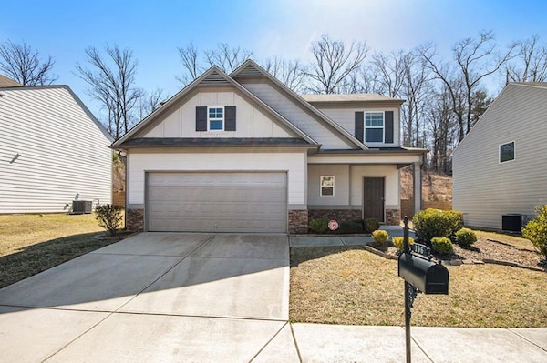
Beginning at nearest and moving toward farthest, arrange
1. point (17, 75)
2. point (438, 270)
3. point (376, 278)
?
point (438, 270)
point (376, 278)
point (17, 75)

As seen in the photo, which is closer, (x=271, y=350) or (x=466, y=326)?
(x=271, y=350)

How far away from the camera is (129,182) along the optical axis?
1084 cm

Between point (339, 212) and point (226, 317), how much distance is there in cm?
990

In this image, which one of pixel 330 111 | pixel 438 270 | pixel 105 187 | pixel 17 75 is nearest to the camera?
pixel 438 270

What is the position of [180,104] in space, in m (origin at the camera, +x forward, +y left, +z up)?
(11.25, 3.52, 2.93)

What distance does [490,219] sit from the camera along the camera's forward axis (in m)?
14.8

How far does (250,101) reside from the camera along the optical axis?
36.5 ft

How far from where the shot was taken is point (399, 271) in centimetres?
281

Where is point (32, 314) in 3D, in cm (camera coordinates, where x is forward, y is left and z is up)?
(440, 351, -193)

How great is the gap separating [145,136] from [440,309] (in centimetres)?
1051

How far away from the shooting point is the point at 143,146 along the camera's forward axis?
10.7m

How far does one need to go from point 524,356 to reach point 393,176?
36.4 ft

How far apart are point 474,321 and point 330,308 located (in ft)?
6.58

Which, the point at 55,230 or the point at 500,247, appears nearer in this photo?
the point at 500,247

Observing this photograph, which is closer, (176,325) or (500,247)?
(176,325)

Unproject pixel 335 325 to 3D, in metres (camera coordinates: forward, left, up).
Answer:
(4.13, -0.84, -1.97)

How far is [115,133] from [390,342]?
33876mm

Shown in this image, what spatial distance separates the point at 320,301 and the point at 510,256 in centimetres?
613

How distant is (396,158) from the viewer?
11.7 meters

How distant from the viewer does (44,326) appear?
4.04 meters

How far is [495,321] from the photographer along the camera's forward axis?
4287mm

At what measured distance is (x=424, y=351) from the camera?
3480mm
